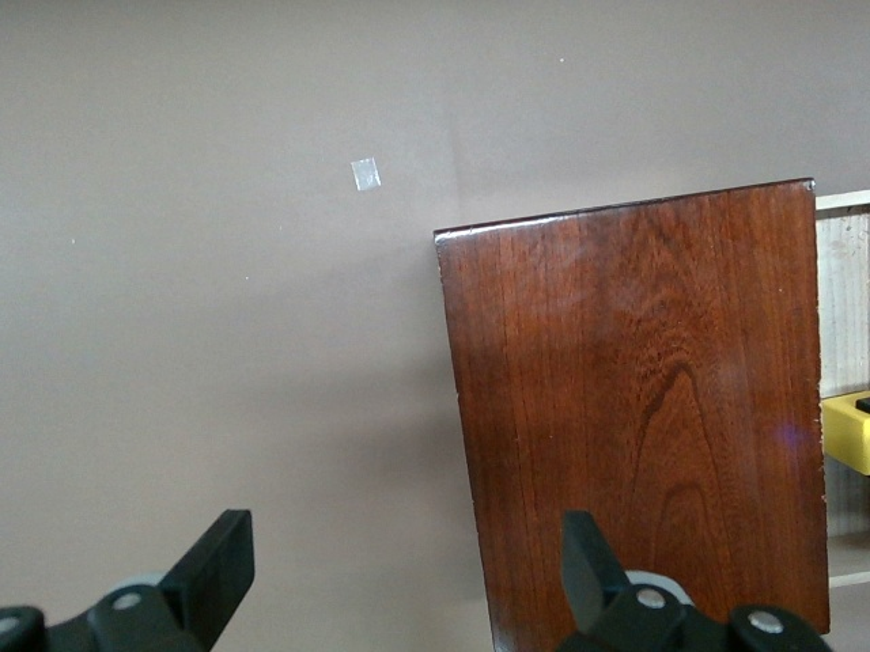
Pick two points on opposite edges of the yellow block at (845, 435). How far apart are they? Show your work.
True size ≈ 5.8 cm
Edges: (845, 395), (845, 463)
Apparent size = 463 - 395 = 68 px
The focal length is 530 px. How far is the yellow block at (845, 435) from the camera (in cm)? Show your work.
Distance from the camera = focal length × true size / apparent size = 530 × 5.8 / 68 = 45.2 cm
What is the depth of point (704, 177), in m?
0.541
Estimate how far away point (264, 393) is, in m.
0.567
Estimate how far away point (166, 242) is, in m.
0.540
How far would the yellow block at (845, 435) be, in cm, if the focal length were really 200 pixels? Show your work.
Distance from the camera = focal length × true size / apparent size = 200 × 5.8 / 68 = 17.1 cm
